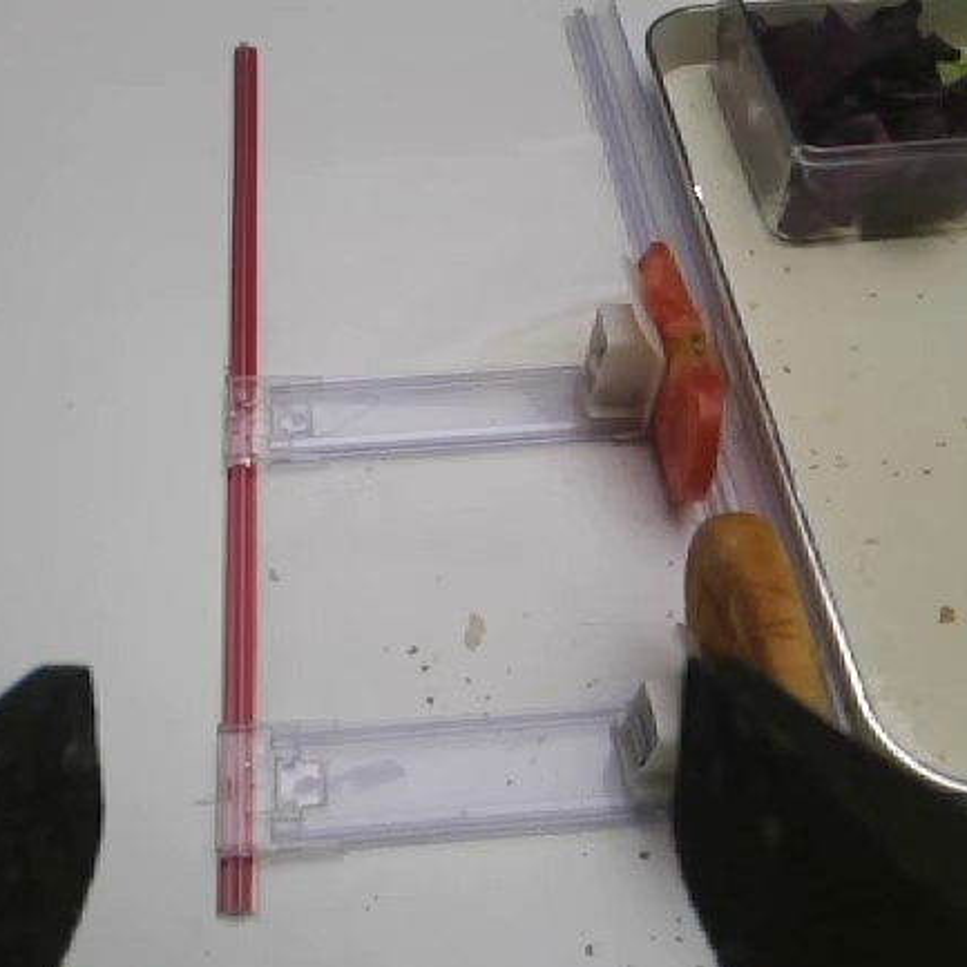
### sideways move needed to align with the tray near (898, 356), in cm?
19.6 cm to the right.

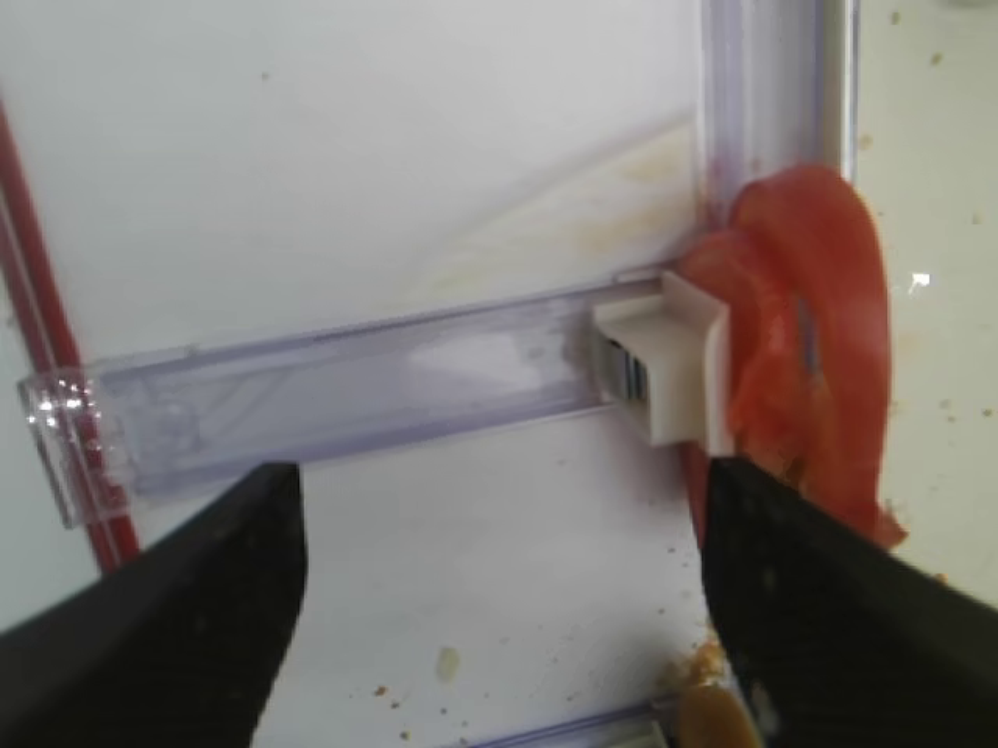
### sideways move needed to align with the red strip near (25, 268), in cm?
10.8 cm to the left.

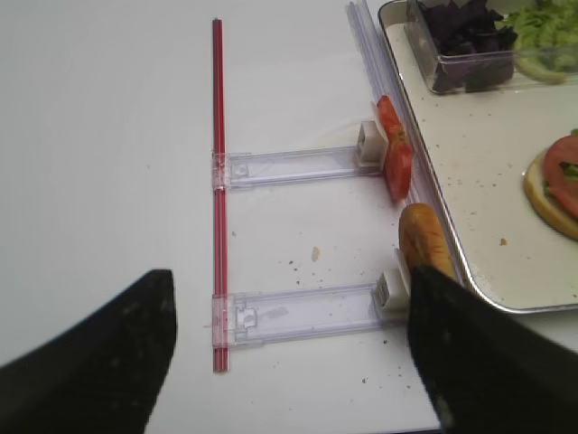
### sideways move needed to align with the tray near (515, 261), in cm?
17.8 cm to the right.

